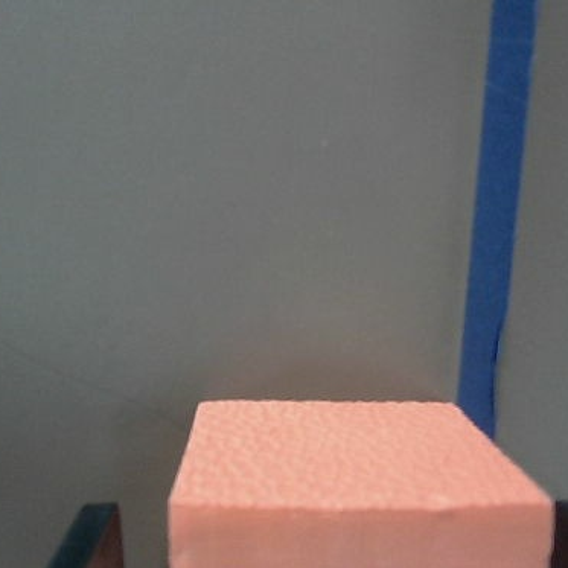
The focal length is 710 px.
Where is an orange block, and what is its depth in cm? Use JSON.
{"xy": [363, 544], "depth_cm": 11.0}
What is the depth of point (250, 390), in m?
0.17
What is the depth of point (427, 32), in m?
0.15
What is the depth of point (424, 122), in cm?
15.9
